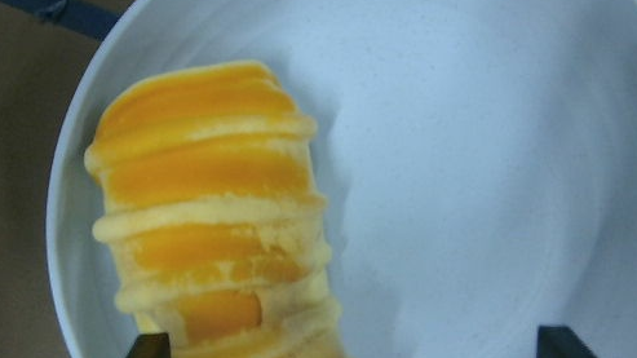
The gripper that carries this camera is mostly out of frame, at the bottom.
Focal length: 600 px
How deep is the plate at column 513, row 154 relative to the fingertips, in the gripper's pointing direction? Use cm.
Answer: 4.3 cm.
Should the hand be moved left or right to match up with the plate?
Answer: Right.
I'd like to know the vertical offset, gripper frame, from my fingers' line to the plate. Use cm.
Answer: Up 4.5 cm.
